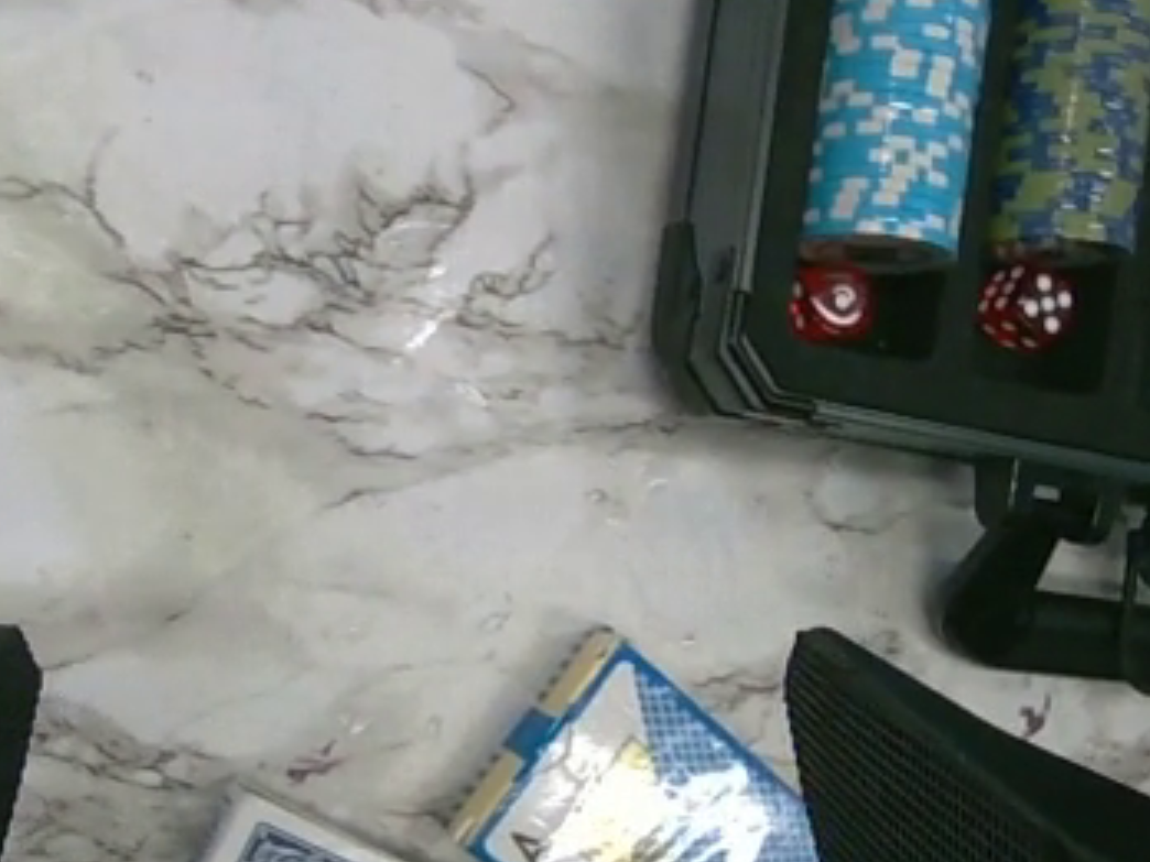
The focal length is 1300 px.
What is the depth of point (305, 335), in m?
0.323
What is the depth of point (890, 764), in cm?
11.4
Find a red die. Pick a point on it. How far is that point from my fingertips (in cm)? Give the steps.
Where the fingertips would meet: at (408, 659), depth ≈ 14.9 cm
Red die: at (1026, 305), depth ≈ 33.1 cm
Ahead = object depth - fingertip depth = 33.1 - 14.9 = 18.2 cm
Right of the fingertips ≈ 15.0 cm
Down from the fingertips ≈ -6.7 cm
Straight-line distance = √(ahead² + right² + down²) = √(18.2² + 15.0² + (-6.7)²) = 24.5 cm
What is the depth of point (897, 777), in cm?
11.2
